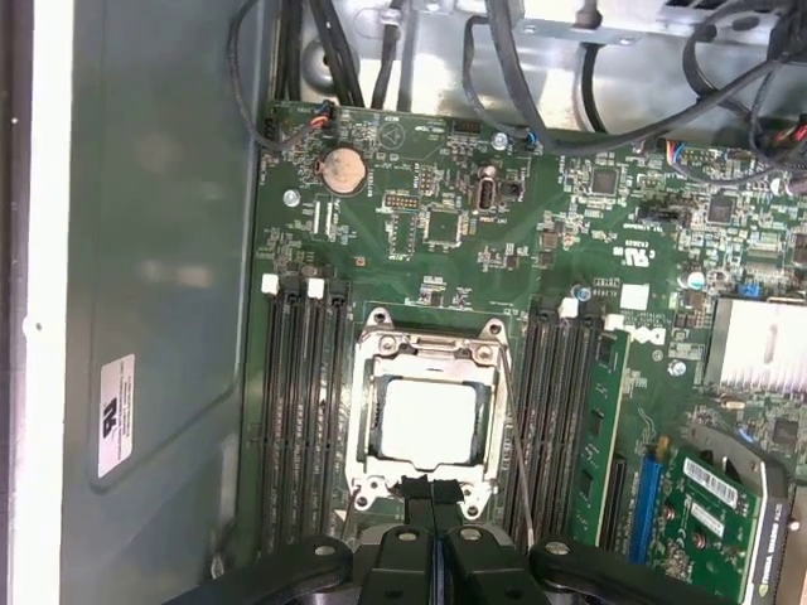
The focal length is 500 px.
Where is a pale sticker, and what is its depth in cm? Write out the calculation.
Location: (116, 409)
Endpoints: (115, 467), (117, 360)
Apparent span = sqrt((117 - 115)^2 + (467 - 360)^2) = 107 px
True span ≈ 3.0 cm
Depth = focal length * true span / apparent span = 500 * 3.0 / 107 = 14.0 cm
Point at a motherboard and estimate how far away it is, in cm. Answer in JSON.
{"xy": [463, 290], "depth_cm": 24.4}
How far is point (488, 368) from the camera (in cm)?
24.1
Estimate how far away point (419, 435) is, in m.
0.243
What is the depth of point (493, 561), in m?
0.100
